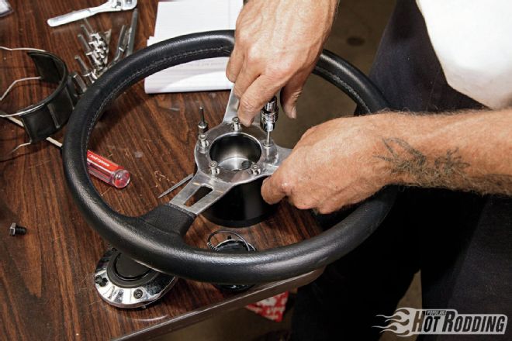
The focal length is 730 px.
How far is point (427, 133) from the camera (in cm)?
76.5
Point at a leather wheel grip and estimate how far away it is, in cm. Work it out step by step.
Location: (172, 219)
Endpoints: (65, 138), (375, 229)
Size in the image = sqrt((375 - 65)^2 + (229 - 138)^2) = 323 px
Actual size ≈ 34.0 cm
Distance = focal length * actual size / size in the image = 730 * 34.0 / 323 = 76.8 cm
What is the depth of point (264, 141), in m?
0.90
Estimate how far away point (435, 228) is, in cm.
98.1
